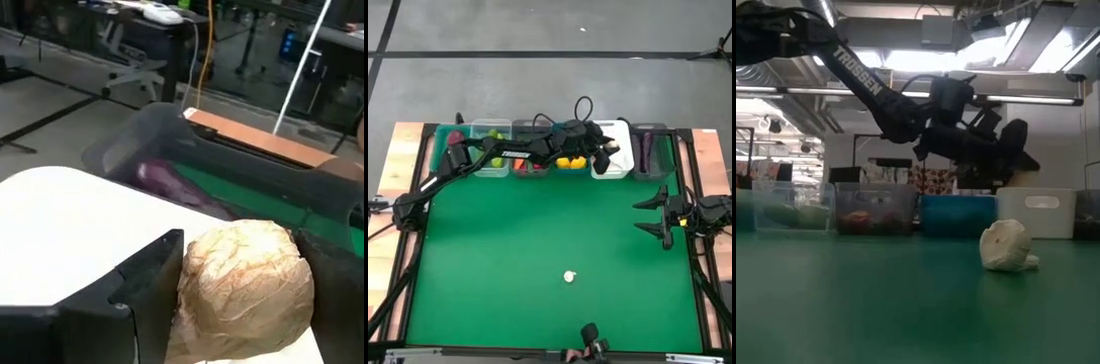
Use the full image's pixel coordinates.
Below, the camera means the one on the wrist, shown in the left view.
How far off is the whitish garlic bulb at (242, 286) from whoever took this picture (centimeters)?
about 8.2 cm

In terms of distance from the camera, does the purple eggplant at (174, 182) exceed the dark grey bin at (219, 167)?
no

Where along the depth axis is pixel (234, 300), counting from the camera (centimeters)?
about 8.1 cm

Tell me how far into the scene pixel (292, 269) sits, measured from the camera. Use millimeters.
about 84 mm

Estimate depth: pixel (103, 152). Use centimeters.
about 24.2 cm

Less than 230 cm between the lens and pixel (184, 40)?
yes

